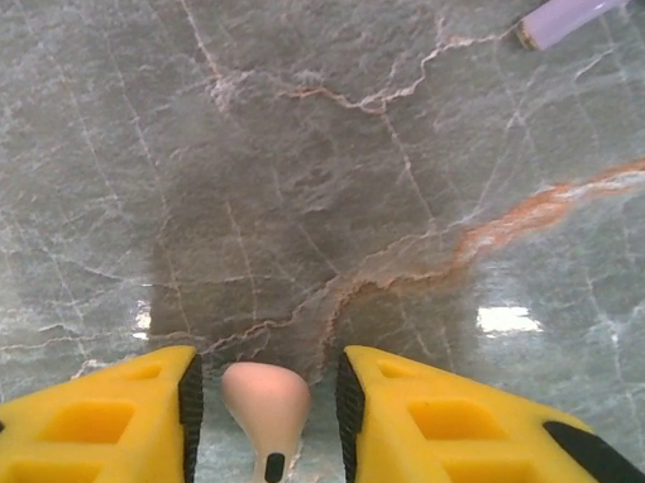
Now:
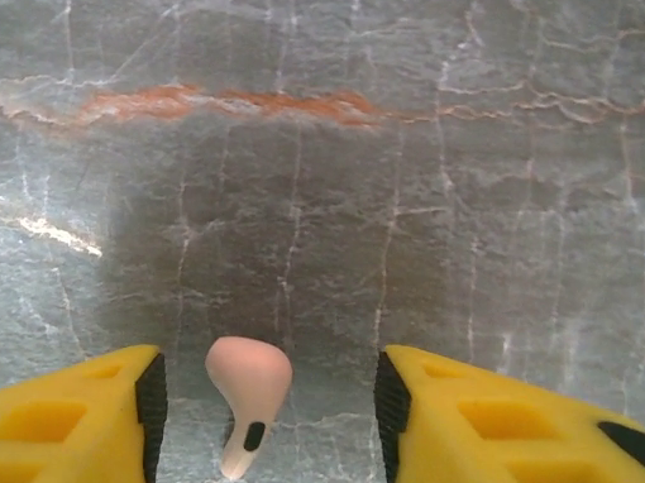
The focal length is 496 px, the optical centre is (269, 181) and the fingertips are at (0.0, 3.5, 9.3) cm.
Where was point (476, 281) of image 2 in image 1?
out of view
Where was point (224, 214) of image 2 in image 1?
out of view
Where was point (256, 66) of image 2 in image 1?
[628, 132]
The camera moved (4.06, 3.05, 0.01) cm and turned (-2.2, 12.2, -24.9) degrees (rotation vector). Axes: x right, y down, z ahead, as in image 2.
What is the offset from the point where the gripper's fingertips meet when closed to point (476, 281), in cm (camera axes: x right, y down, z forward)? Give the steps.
Same point in image 1: out of view, so can't triangulate
Estimated depth ≈ 9.6 cm
Right of the camera = (x - centre x) · depth / focal length = (476 - 269) · 9.6 / 496 = 4.0 cm
Down from the camera = (y - centre y) · depth / focal length = (281 - 181) · 9.6 / 496 = 1.9 cm
Offset = (right, down, depth) - fingertips = (4.0, 1.9, 9.6) - (0.0, 3.5, 9.3) = (4.0, -1.6, 0.3) cm
Is that point where the fingertips would close? maybe
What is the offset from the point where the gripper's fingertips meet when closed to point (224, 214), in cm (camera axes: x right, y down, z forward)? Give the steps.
Same point in image 1: out of view, so can't triangulate
Estimated depth ≈ 9.4 cm
Right of the camera = (x - centre x) · depth / focal length = (224 - 269) · 9.4 / 496 = -0.9 cm
Down from the camera = (y - centre y) · depth / focal length = (214 - 181) · 9.4 / 496 = 0.6 cm
Offset = (right, down, depth) - fingertips = (-0.9, 0.6, 9.4) - (0.0, 3.5, 9.3) = (-0.9, -2.9, 0.1) cm
Is that point where the fingertips would close? no
